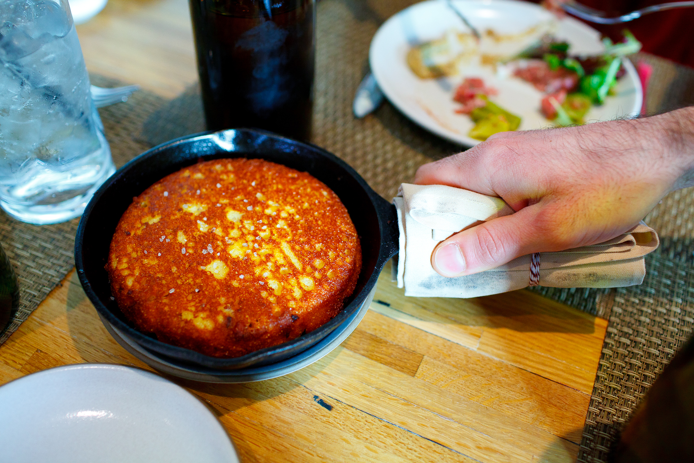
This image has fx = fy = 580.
Input: Find out if the folded napkin at column 478, row 208 is farther than 100 mm from the camera
Write 1 for yes and 0 for no.
Output: 1
Input: What's the as-the-crow-flies distance from the metal fork at column 111, row 94 to the folded napkin at column 478, row 208? In millimetres, please. Tell me briefly.
Output: Somewhere around 302 mm.
Input: Between the browned cornbread crust and the metal fork at column 111, row 94, which is further from where the shot was taken? Tell me briefly.
Output: Probably the metal fork.
